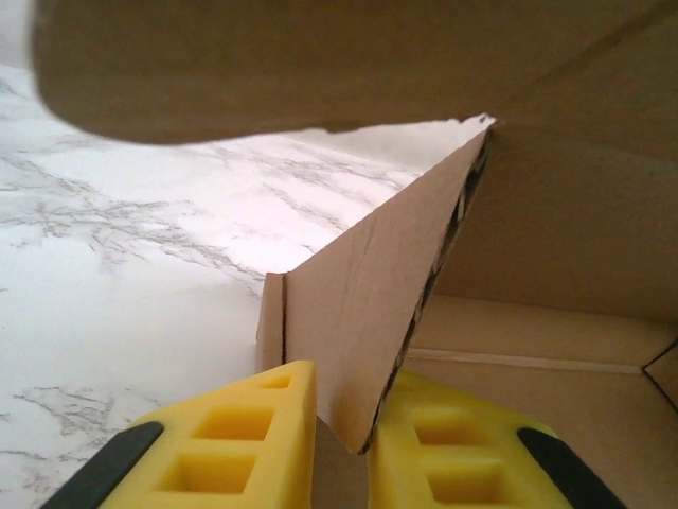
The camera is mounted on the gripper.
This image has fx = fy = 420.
From the viewpoint of this photo, the point at (63, 446) is 0.162 meters away.
From the viewpoint of this photo, the point at (409, 295) is 0.061 meters away.
From the viewpoint of this photo, the point at (248, 382) is 0.079 meters away.
The z-distance from the camera to the point at (243, 255) is 0.282 meters.
Of the two, the point at (613, 445) and the point at (27, 208), the farther is the point at (27, 208).
The distance between the lens and the point at (624, 390) is 0.248 meters.
